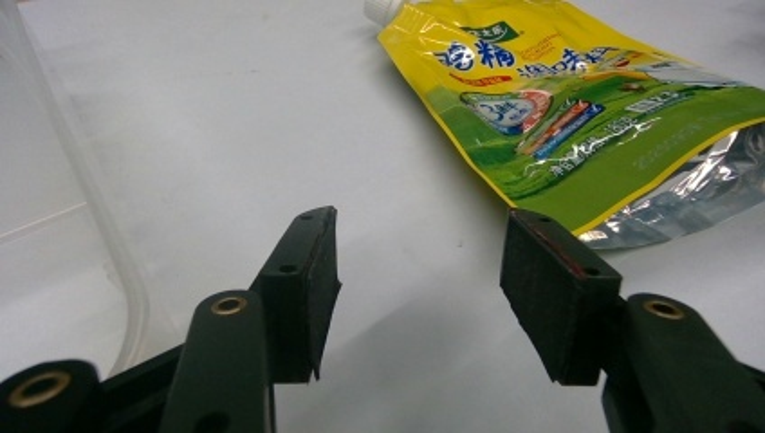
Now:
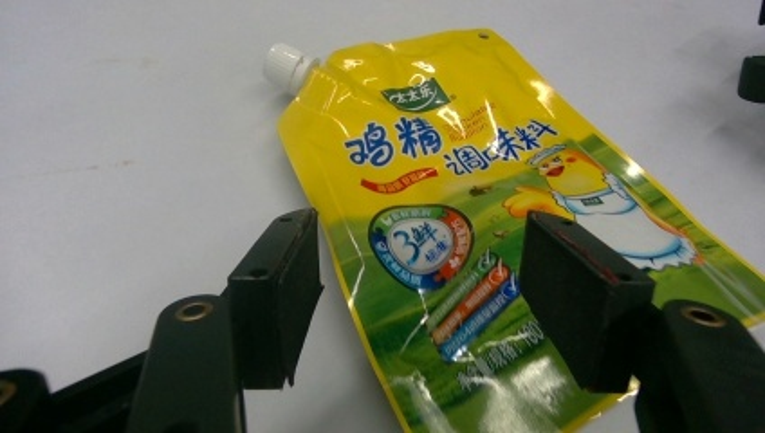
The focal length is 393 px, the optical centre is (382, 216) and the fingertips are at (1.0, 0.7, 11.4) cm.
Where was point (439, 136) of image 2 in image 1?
[512, 55]
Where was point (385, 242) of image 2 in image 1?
[474, 106]
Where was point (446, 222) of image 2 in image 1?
[526, 98]
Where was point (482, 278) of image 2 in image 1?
[565, 112]
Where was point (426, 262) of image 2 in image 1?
[510, 120]
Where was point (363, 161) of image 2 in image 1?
[448, 65]
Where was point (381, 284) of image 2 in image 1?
[475, 125]
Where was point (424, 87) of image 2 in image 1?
[496, 27]
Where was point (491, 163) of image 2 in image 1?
[560, 72]
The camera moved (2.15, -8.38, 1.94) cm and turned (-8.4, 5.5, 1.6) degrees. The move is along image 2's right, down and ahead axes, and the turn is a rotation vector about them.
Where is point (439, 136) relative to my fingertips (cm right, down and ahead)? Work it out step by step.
In image 1: (512, 55)
Lens distortion: small
With the camera's turn undone = (512, 55) rotated by (8.4, -5.5, -1.6) degrees = (474, -15)
Parallax in y = -15 - 136 = -151 px
Pixels from centre = -15 - 216 = -231 px
Depth = (focal length × move down - pixels from centre × move ahead) / parallax = (393 × (-8.38) - (-231) × 1.94) / (-151) = (-3293.34 - (-448.14)) / (-151) = -2845.2 / (-151) = 18.8 cm
Right of the camera = (x - centre x) × depth / focal length = (439 - 382) × 18.8 / 393 = 2.7 cm
Down from the camera = (y - centre y) × depth / focal length = (136 - 216) × 18.8 / 393 = -3.8 cm
From the fingertips = (right, down, depth) - fingertips = (2.7, -3.8, 18.8) - (1.0, 0.7, 11.4) = (1.7, -4.5, 7.4) cm
Between the fingers? no
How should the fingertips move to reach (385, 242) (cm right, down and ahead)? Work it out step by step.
In image 1: (474, 106)
Lens distortion: small
With the camera's turn undone = (474, 106) rotated by (8.4, -5.5, -1.6) degrees = (435, 41)
Parallax in y = 41 - 242 = -201 px
Pixels from centre = 41 - 216 = -175 px
Depth = (focal length × move down - pixels from centre × move ahead) / parallax = (393 × (-8.38) - (-175) × 1.94) / (-201) = (-3293.34 - (-339.5)) / (-201) = -2953.84 / (-201) = 14.7 cm
Right of the camera = (x - centre x) × depth / focal length = (385 - 382) × 14.7 / 393 = 0.1 cm
Down from the camera = (y - centre y) × depth / focal length = (242 - 216) × 14.7 / 393 = 1.0 cm
From the fingertips = (right, down, depth) - fingertips = (0.1, 1.0, 14.7) - (1.0, 0.7, 11.4) = (-0.9, 0.3, 3.3) cm
Between the fingers? no
